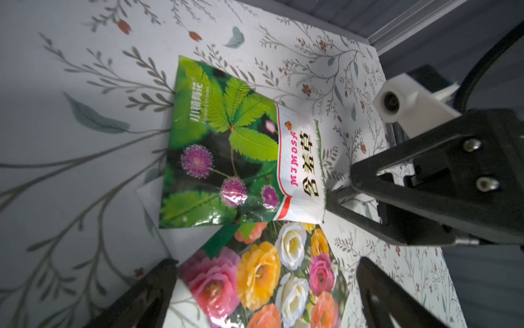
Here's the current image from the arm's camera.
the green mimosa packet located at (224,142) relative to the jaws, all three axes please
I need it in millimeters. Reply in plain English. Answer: Roughly 25 mm to the left, 44 mm up and 55 mm forward.
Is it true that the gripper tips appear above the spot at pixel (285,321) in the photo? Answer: Yes.
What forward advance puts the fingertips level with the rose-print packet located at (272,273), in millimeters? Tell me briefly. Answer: 24 mm along the approach axis.
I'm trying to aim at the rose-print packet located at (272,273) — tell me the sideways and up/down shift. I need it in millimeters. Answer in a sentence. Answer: Go 8 mm to the right and 40 mm down.
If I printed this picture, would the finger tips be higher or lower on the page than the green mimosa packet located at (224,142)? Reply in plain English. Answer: In the picture, the finger tips appear lower than the green mimosa packet located at (224,142).
